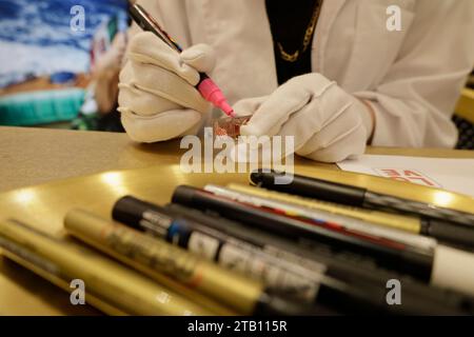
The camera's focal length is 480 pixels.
Which of the black pen cap seen at (311, 187) and the gold marker pen seen at (176, 264) is at the front, depth-wise? -> the gold marker pen
From this vantage point, how far off is the marker pen seen at (310, 233) in mm? -> roughly 202 mm
Could you figure out which of the surface at (293, 114) and the surface at (261, 260) is farther away? -> the surface at (293, 114)
Quick one: depth of the surface at (402, 251) in mm? -> roughly 188 mm
What's the range from the camera to the surface at (311, 103) in mm? -> roughly 365 mm
